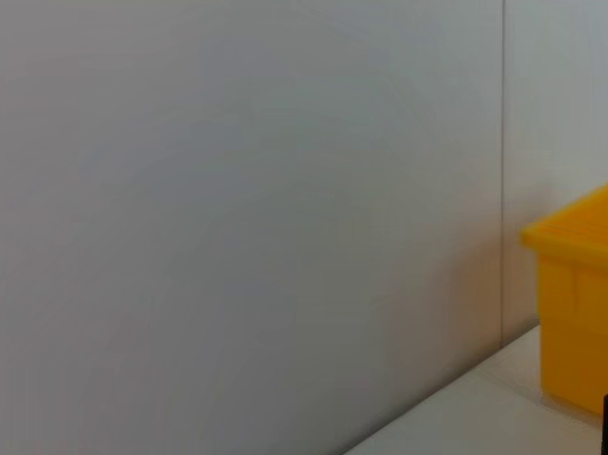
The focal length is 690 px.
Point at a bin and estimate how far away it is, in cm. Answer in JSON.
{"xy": [598, 246], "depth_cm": 38.6}
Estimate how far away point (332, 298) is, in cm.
40.4
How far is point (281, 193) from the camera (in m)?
0.364
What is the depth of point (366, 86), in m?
0.386
